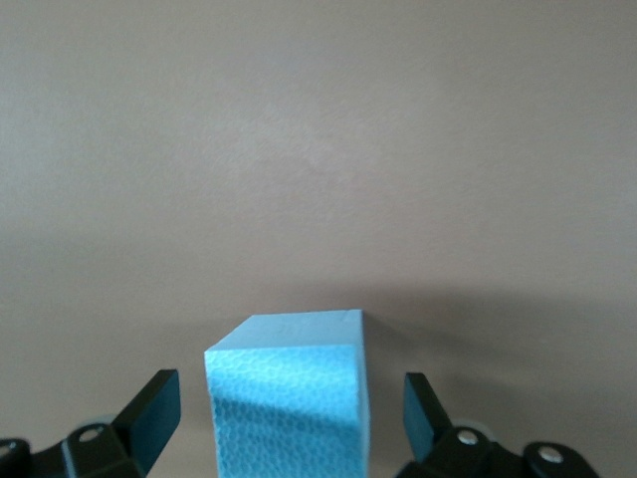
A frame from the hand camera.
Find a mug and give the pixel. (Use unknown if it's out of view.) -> unknown
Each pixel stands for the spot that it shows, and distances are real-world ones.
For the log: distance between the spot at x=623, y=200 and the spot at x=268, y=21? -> 20.1 cm
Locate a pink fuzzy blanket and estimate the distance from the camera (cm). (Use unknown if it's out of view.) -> unknown
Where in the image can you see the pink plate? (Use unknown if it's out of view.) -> unknown
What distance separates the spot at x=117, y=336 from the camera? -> 22.0 cm
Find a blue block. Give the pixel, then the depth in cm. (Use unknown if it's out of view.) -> x=290, y=392, 13.8 cm
